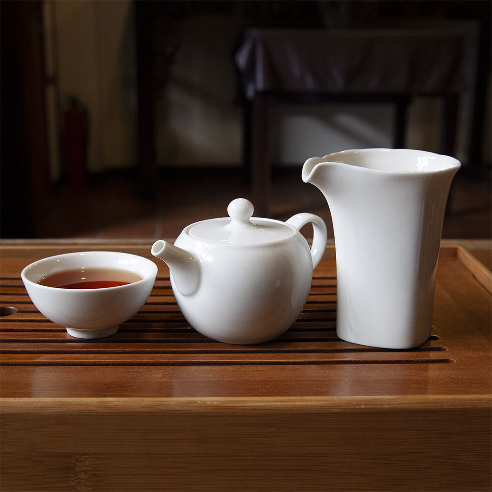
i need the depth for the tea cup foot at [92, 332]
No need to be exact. 48 centimeters
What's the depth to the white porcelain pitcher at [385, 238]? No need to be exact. 46 centimeters
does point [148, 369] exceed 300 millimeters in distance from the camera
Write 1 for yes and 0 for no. 1
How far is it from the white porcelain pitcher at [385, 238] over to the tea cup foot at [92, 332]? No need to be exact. 16 centimeters
